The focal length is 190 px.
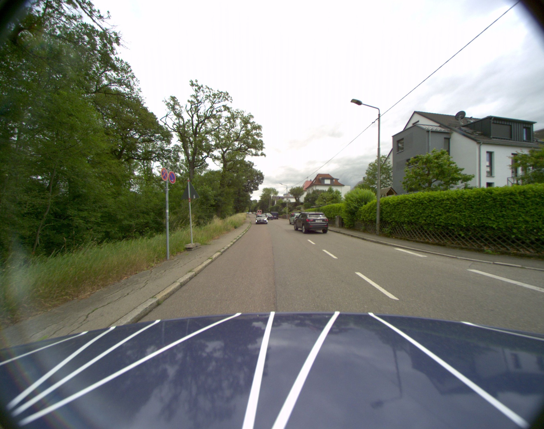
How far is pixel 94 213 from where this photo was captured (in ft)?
45.6

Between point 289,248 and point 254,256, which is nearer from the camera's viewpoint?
point 254,256

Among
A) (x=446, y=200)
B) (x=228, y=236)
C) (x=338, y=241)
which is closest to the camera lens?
(x=446, y=200)

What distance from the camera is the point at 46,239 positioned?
35.6ft

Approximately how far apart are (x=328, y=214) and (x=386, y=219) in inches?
398

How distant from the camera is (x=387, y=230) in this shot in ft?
36.5

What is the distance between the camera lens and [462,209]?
7536mm

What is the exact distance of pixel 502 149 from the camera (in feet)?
58.6

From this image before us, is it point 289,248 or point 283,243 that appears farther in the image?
point 283,243

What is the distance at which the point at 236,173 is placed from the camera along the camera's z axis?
29788 millimetres

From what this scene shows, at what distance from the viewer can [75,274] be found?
3542 millimetres

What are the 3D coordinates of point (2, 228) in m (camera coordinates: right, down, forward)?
(-7.69, 0.33, 5.43)

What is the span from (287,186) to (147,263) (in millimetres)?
40771

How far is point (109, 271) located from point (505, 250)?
38.8ft

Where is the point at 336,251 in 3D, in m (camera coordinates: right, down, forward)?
(2.76, 1.51, 8.27)

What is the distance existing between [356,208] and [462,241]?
7.33 m

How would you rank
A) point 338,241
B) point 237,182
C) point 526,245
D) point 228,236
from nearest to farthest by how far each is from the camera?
1. point 526,245
2. point 338,241
3. point 228,236
4. point 237,182

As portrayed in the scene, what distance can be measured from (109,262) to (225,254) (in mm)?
4155

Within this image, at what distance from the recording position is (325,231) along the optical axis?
1417cm

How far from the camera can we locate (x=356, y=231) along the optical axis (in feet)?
48.0

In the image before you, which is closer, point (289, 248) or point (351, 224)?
point (289, 248)

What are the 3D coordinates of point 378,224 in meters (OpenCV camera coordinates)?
(6.32, 0.46, 11.46)

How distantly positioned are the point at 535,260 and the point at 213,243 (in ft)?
40.1
